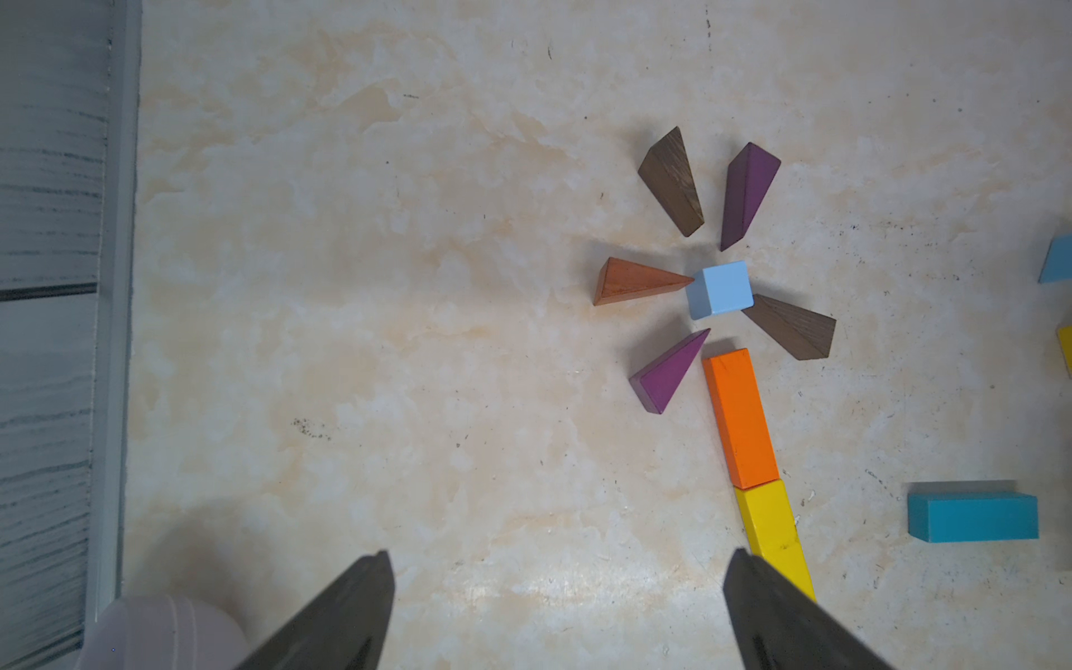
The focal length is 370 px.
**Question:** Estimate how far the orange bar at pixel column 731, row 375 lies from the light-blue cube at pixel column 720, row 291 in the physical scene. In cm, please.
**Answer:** I'd say 5.6 centimeters.

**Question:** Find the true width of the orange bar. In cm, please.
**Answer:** Close to 3.2 centimeters.

